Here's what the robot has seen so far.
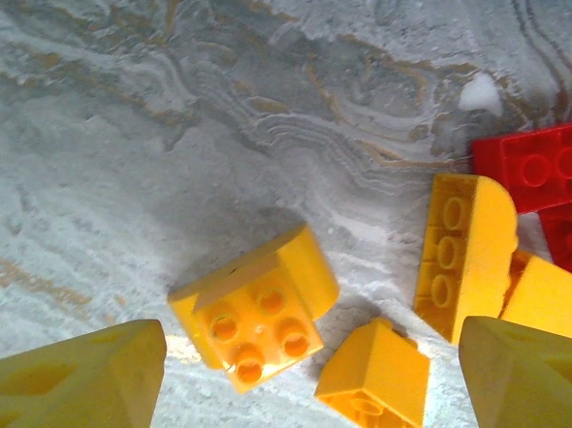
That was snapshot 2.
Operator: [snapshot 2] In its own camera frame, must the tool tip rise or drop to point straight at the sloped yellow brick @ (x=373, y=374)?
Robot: down
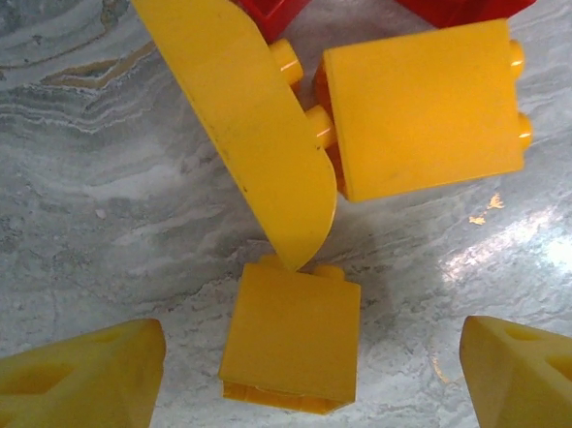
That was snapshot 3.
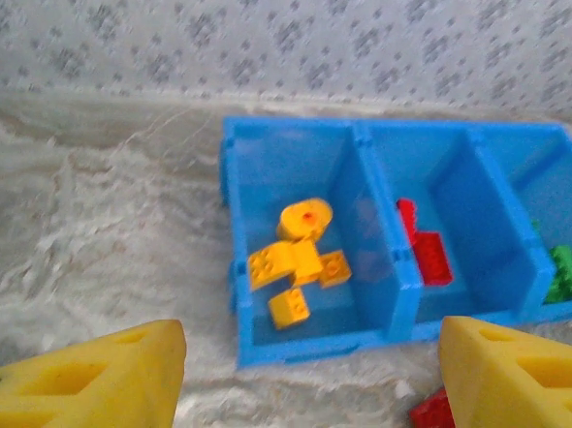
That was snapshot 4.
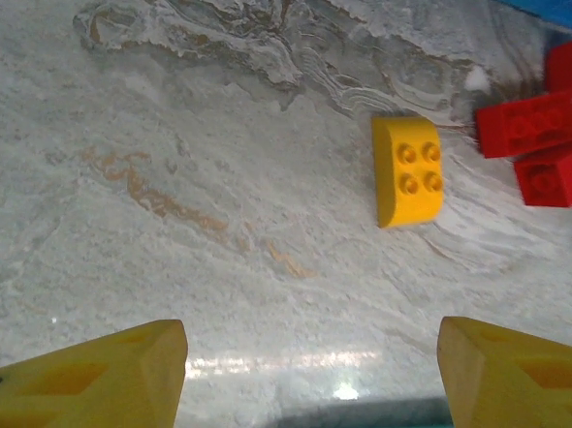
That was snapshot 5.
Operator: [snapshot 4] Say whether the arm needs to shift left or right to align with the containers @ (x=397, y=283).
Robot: right
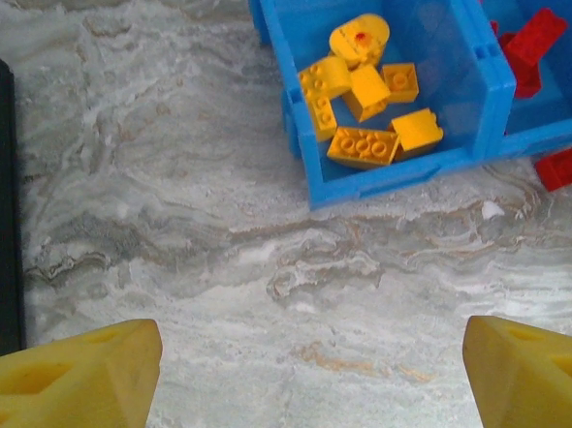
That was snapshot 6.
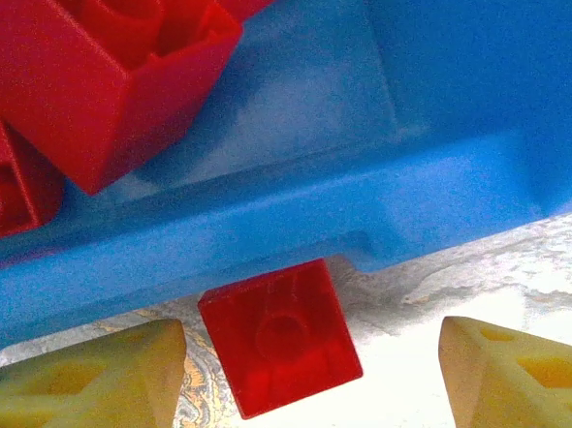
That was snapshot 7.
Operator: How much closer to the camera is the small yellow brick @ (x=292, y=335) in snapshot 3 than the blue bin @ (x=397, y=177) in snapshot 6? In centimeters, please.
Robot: 22.0
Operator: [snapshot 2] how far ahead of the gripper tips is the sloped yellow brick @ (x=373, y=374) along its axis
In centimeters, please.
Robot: 3.1
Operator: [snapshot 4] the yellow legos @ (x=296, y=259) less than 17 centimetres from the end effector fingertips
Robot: no
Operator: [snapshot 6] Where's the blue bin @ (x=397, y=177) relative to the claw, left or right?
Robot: right
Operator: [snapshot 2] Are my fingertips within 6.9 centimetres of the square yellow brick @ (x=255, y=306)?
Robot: yes
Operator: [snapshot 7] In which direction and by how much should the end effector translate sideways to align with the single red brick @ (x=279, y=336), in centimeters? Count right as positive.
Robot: -0.8
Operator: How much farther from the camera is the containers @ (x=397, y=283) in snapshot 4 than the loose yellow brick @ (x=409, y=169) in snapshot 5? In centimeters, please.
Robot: 13.6
